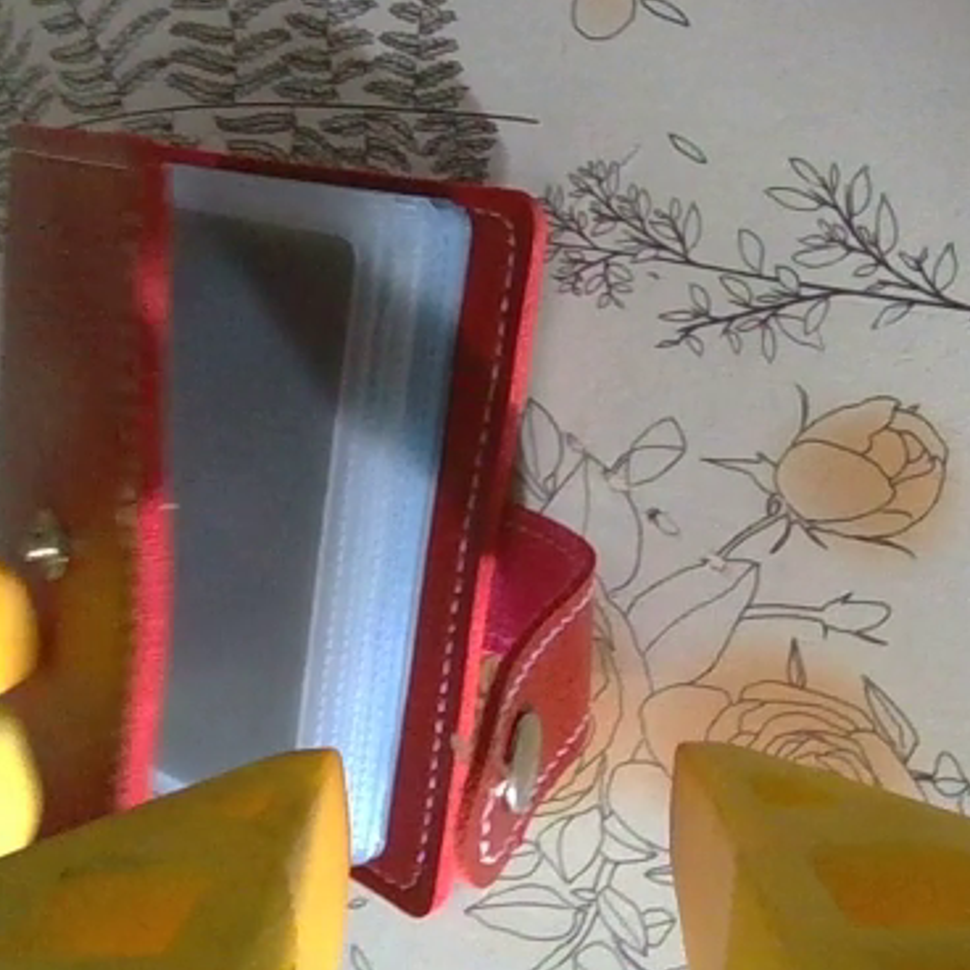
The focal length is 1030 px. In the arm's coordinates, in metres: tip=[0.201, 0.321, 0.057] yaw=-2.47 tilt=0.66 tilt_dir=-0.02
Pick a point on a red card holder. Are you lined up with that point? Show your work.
Red card holder: pixel (499, 678)
Going straight down, the gripper lands at: (682, 673)
Gap right in the picture ~ -0.020 m
Gap up in the picture ~ 0.001 m
Picture right, in the arm's axes = (cos(yaw), sin(yaw)) = (cos(-2.47), sin(-2.47)) = (-0.783, -0.622)
Picture up, in the arm's axes = (-sin(yaw), cos(yaw)) = (0.622, -0.783)
Move = gap right * picture right + gap up * picture up = -0.020 * (-0.783, -0.622) + 0.001 * (0.622, -0.783) = (0.016, 0.012) m
Goal = tip + move = (0.201, 0.321) + (0.016, 0.012) = (0.217, 0.333) m
Length of the move = sqrt(0.016**2 + 0.012**2) = 0.02000 m
Lined up (within 0.02 m)? 0.02000 >= 0.02, so no
